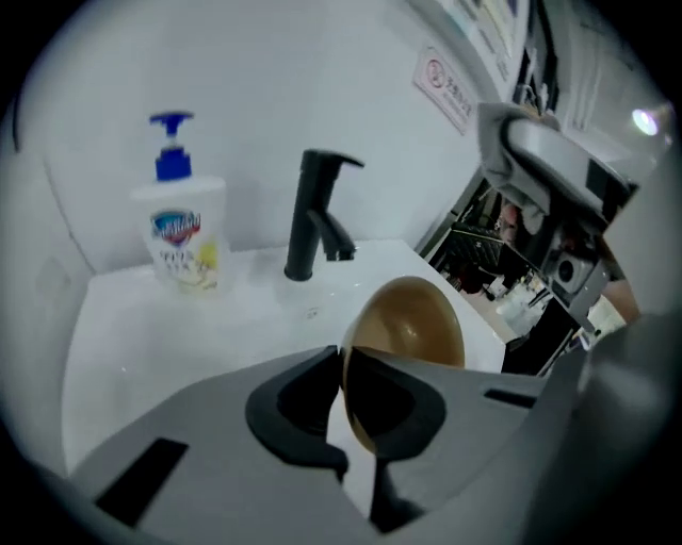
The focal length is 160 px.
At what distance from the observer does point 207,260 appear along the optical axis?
139mm

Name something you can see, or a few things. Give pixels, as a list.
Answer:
- bowl (410, 318)

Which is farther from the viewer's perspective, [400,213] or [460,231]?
[460,231]

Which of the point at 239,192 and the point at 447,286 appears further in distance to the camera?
the point at 447,286

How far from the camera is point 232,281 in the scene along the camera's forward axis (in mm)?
205

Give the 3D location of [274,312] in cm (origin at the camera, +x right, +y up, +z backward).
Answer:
(-8.5, -5.7, -20.1)

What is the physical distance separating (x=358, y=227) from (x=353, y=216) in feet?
0.12

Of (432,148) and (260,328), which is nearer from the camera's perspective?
(260,328)

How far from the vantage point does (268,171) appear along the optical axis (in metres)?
0.21

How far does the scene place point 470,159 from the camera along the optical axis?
0.37 metres

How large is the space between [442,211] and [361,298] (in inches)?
18.27

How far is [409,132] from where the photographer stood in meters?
0.26

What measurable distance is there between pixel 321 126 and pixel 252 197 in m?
0.15

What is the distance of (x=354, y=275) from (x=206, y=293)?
9.29 inches

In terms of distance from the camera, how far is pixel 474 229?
442 millimetres

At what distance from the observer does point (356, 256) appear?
0.34 metres

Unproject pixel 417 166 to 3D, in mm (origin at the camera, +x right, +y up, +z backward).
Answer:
(186, 246, -322)

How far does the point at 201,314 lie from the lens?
16.0 cm
